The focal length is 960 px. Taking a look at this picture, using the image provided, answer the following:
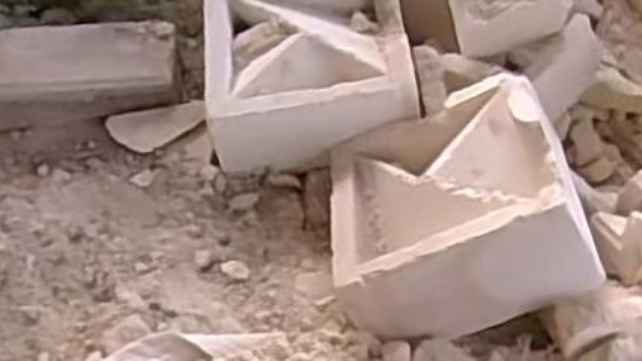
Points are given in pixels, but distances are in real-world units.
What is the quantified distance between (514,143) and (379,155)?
13.5 cm

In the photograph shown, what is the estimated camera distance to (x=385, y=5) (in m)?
0.986

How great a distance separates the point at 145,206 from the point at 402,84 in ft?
0.903

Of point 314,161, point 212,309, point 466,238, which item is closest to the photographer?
point 466,238

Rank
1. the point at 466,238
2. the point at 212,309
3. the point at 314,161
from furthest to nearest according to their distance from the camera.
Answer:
the point at 314,161 → the point at 212,309 → the point at 466,238

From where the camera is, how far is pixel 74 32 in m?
1.020

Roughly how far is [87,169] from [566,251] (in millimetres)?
492

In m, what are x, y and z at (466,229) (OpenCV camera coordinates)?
(0.115, 0.039, 0.755)

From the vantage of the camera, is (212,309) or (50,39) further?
(50,39)

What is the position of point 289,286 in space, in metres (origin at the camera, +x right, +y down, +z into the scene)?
(-0.028, 0.094, 0.855)

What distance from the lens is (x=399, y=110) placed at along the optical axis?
89.3cm

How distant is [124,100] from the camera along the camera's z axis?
0.992 metres

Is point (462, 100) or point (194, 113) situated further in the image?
point (194, 113)

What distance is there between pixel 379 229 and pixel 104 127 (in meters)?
0.321

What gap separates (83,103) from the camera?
99.2cm

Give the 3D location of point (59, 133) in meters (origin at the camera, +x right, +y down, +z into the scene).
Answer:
(-0.272, -0.049, 1.000)

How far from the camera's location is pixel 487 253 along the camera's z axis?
754mm

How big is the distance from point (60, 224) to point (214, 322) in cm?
20.2

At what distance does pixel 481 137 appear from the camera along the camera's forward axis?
0.839m

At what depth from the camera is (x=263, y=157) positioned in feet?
2.966

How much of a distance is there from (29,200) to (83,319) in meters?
0.166

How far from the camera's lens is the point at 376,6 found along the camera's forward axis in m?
0.990

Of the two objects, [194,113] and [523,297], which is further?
[194,113]
